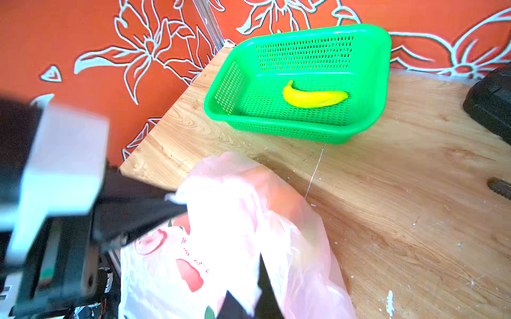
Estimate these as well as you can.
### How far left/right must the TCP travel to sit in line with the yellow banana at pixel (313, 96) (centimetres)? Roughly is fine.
15 cm to the right

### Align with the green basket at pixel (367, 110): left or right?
right

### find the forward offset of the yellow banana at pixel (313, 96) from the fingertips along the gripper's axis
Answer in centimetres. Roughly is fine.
about 36 cm

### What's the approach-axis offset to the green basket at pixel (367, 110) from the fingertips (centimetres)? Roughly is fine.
about 25 cm

